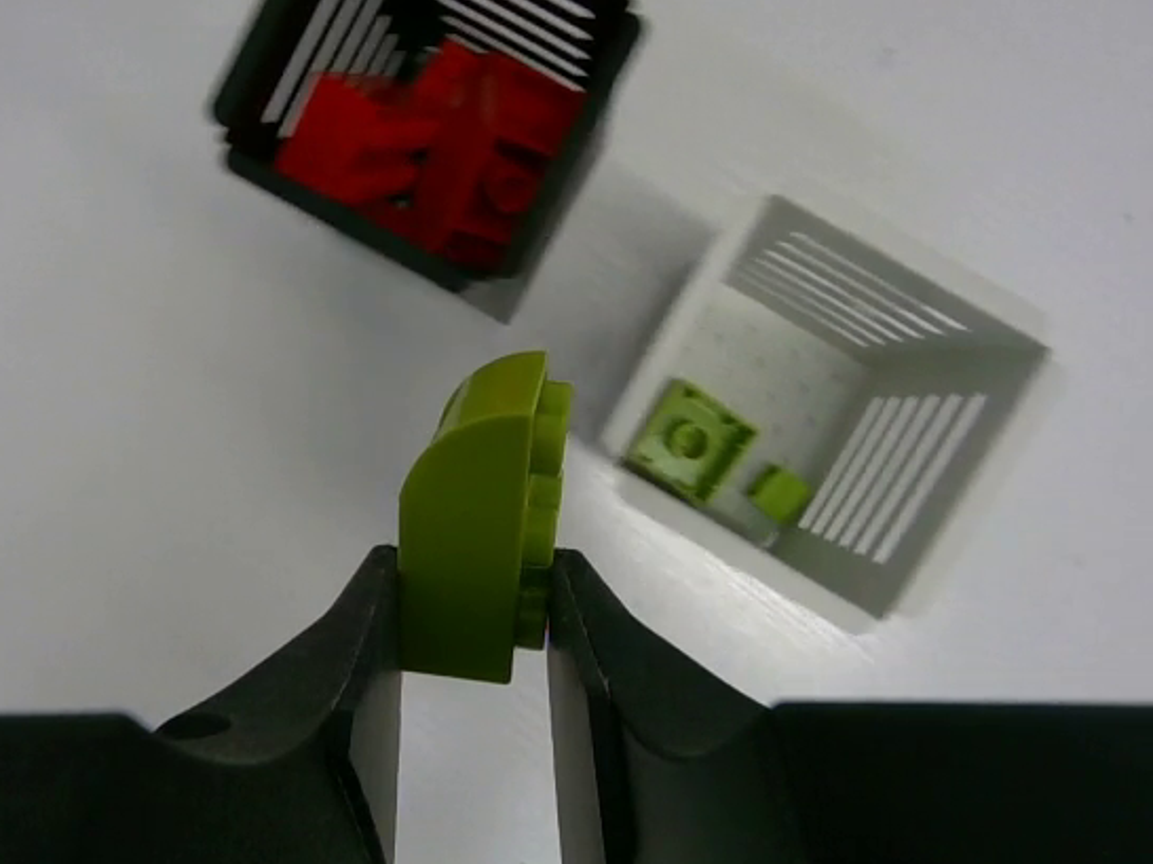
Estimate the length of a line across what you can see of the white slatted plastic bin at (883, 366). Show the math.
Real size: about 8.5 cm
Edge pixels: (734, 562), (919, 245)
Apparent size = sqrt((919 - 734)^2 + (562 - 245)^2) = 367 px
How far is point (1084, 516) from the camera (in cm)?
29.2
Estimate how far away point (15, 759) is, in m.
0.033
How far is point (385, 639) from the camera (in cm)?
10.5
